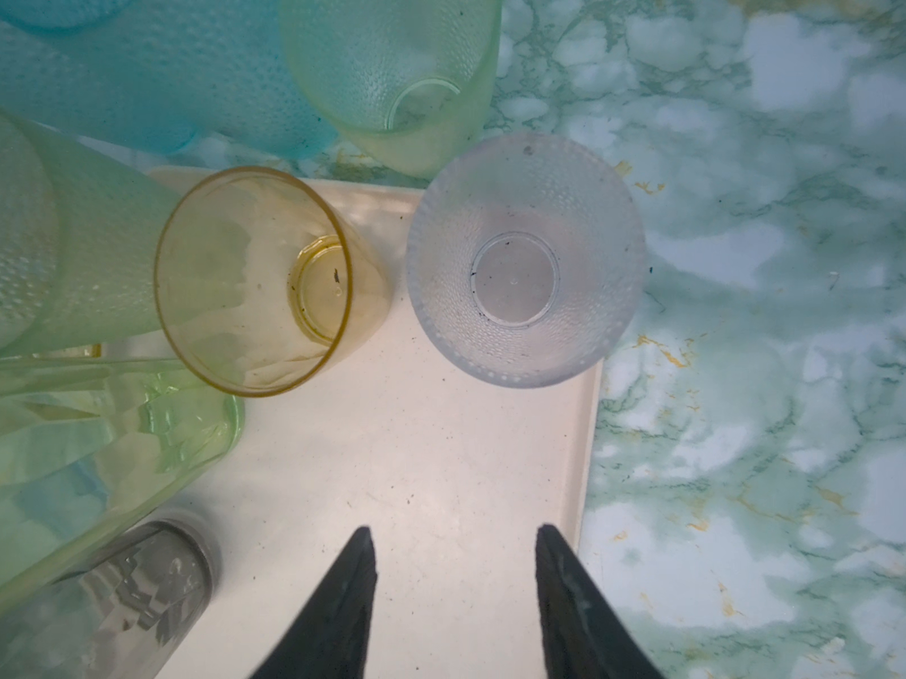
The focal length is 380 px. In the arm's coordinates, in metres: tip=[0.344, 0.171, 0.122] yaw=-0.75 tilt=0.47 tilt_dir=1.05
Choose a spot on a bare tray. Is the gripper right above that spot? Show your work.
Bare tray: pixel (408, 471)
Where the gripper would land: (469, 429)
Gap right in the image ≈ -0.034 m
Gap up in the image ≈ -0.024 m
Image right, in the arm's axes = (cos(yaw), sin(yaw)) = (cos(-0.75), sin(-0.75)) = (0.732, -0.682)
Image up, in the arm's axes = (-sin(yaw), cos(yaw)) = (0.682, 0.732)
Move = gap right × image right + gap up × image up = -0.034 × (0.732, -0.682) + (-0.024) × (0.682, 0.732) = (-0.041, 0.006) m
Goal = tip + move = (0.344, 0.171) + (-0.041, 0.006) = (0.303, 0.177) m
Distance to move = √((-0.041)² + 0.006²) = 0.041 m
Lined up (within 0.02 m)? 0.041 ≥ 0.02, so no
